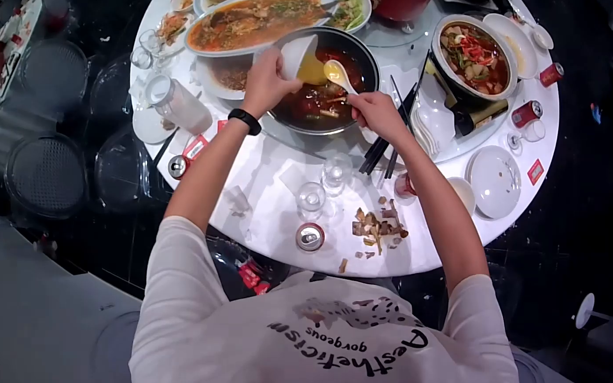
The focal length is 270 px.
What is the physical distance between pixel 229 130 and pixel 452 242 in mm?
372

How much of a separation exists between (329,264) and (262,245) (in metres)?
0.185

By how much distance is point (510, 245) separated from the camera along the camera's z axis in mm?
1392

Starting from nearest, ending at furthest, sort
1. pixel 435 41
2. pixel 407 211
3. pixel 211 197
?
pixel 211 197 < pixel 435 41 < pixel 407 211

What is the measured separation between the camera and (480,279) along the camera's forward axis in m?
0.293

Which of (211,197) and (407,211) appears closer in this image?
(211,197)

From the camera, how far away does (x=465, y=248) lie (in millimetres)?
332

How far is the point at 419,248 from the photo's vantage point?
2.229 ft

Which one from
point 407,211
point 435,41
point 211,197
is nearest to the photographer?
point 211,197

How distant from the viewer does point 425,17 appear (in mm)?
728

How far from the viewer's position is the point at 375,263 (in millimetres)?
683

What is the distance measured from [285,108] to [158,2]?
861 mm

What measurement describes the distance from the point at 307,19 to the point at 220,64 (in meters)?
0.269

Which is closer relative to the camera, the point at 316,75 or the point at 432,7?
the point at 316,75

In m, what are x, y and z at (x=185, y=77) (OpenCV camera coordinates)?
(-0.390, -0.367, 0.757)

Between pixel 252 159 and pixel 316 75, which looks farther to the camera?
pixel 252 159

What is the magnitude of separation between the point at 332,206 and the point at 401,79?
389 millimetres

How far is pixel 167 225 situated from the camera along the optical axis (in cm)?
32.5

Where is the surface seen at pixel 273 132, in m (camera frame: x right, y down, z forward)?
(-0.089, -0.161, 0.717)

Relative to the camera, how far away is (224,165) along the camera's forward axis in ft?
1.315

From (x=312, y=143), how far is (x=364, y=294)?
1.352ft

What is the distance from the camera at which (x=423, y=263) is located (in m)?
0.686

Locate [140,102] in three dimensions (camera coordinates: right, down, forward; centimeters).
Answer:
(-54.1, -28.3, 72.4)
